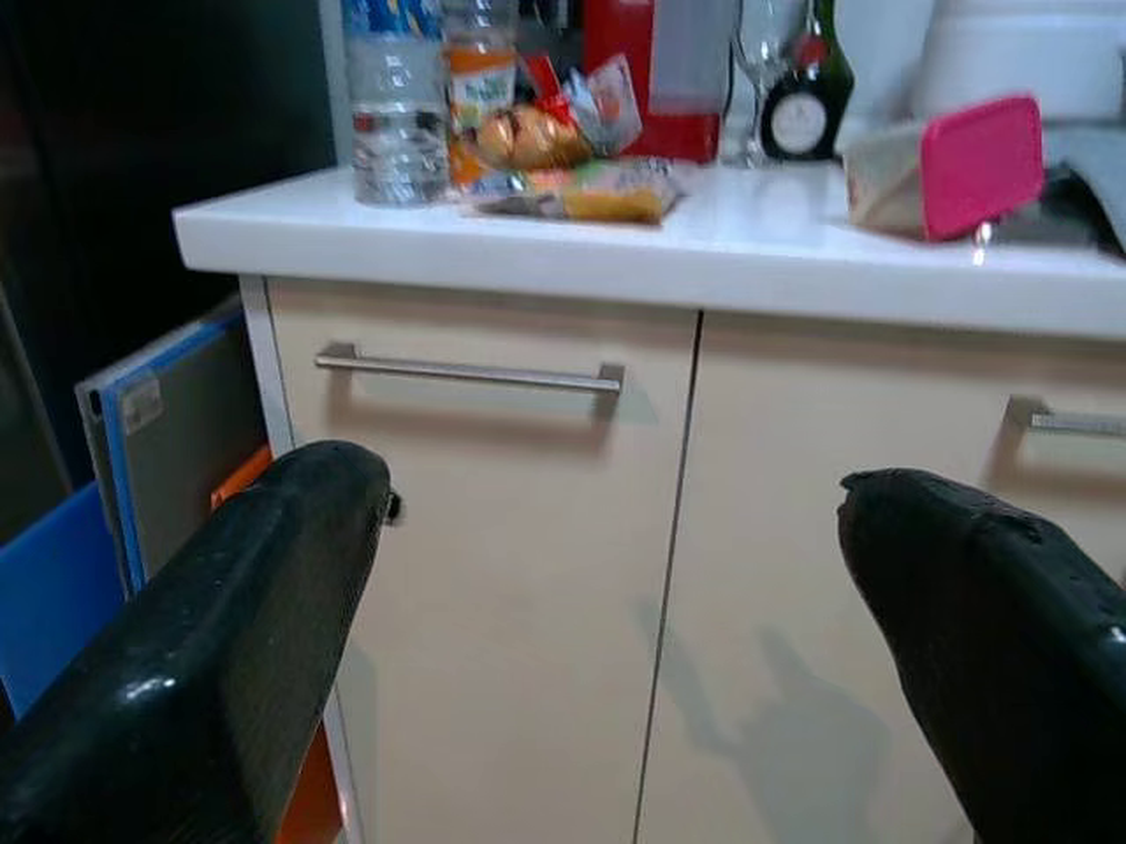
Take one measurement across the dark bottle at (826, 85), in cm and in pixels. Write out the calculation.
Physical size ≈ 7.5 cm
Endpoints: (786, 74), (850, 93)
Size in pixels = √((850 − 786)² + (93 − 74)²) = 67 px
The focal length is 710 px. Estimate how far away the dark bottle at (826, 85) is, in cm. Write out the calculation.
Distance from the camera = focal length × physical size ÷ size in pixels = 710 × 7.5 ÷ 67 = 79.5 cm
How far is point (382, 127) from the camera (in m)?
0.458
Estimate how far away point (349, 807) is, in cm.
71.9
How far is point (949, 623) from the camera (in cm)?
7.8
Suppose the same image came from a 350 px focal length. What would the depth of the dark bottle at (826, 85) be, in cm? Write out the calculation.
Distance from the camera = focal length × physical size ÷ size in pixels = 350 × 7.5 ÷ 67 = 39.2 cm
